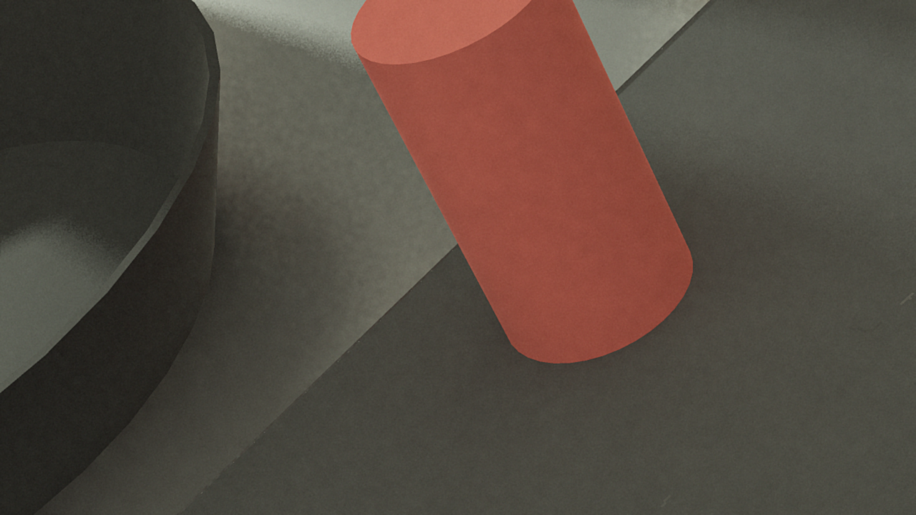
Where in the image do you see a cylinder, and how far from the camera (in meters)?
(530, 167), 0.526 meters

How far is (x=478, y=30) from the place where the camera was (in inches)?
20.14

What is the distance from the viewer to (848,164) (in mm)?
571

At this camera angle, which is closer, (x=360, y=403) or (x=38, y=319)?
(x=360, y=403)

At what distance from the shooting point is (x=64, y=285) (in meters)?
0.663

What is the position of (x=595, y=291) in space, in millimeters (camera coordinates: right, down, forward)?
(29, 7, 545)

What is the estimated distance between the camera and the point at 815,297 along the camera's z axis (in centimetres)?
54.0

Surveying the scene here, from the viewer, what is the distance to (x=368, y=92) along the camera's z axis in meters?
0.683

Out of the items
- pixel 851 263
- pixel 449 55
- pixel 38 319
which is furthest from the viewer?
pixel 38 319

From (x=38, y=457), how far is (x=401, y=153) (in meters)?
0.129

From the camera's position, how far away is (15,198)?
2.331ft

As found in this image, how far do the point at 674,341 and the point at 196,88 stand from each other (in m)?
0.168

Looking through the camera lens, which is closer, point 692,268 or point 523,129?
point 523,129

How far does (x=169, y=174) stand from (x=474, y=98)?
188 mm

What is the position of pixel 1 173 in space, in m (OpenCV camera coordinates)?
(-0.129, -0.024, 0.726)

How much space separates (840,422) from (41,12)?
0.305m

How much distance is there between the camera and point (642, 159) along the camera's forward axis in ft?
1.800

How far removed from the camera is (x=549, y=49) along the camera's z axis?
518mm
